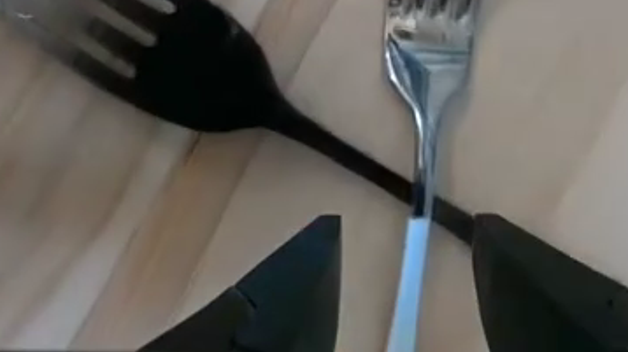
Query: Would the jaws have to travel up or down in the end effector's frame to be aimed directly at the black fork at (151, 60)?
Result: Up.
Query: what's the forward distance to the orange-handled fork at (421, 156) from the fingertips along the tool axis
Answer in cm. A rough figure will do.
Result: Approximately 2 centimeters.
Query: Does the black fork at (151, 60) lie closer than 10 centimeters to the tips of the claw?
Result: Yes.
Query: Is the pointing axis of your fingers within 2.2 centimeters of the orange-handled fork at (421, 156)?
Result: Yes.
